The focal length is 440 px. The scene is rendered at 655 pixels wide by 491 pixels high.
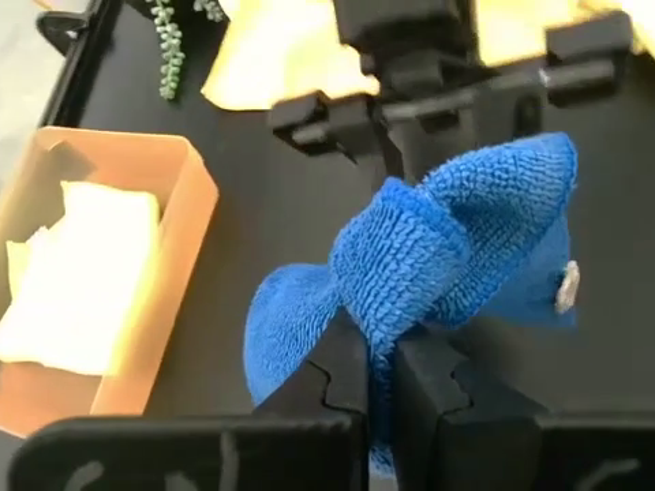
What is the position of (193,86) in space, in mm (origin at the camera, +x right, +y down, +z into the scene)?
(-148, -175, 487)

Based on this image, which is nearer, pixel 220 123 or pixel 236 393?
pixel 236 393

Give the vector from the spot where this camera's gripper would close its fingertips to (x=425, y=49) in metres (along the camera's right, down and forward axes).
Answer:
(0.038, -0.119, 0.113)

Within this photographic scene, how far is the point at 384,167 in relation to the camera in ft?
0.790

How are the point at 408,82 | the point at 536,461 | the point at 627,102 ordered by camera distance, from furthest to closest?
the point at 627,102, the point at 408,82, the point at 536,461

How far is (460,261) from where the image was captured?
9.0cm

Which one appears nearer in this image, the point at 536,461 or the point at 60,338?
the point at 536,461

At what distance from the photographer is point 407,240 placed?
88mm

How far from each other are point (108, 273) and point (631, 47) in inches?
15.71

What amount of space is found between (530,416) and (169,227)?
349mm

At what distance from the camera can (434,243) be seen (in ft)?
0.283

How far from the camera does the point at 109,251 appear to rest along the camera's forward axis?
0.400m

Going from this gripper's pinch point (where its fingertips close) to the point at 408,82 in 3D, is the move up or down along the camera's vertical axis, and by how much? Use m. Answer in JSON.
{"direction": "up", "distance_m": 0.105}

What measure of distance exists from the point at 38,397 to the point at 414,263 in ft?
1.419

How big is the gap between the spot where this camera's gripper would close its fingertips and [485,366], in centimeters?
23.4

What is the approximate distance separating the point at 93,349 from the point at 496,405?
383 millimetres

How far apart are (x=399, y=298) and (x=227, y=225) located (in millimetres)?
342

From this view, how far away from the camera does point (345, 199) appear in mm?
387

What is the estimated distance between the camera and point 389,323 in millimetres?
87

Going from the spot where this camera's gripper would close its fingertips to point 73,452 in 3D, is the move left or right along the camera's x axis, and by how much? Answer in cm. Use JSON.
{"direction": "left", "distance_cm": 3.2}

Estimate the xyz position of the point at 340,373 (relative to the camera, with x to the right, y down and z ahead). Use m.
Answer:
(0.002, 0.020, 0.070)

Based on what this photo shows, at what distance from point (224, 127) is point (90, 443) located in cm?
44.9

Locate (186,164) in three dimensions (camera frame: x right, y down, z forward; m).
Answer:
(-0.115, -0.066, 0.360)

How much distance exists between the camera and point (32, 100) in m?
1.989

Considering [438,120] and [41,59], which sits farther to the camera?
[41,59]

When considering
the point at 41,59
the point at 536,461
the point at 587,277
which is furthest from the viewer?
the point at 41,59

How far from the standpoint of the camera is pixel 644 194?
321mm
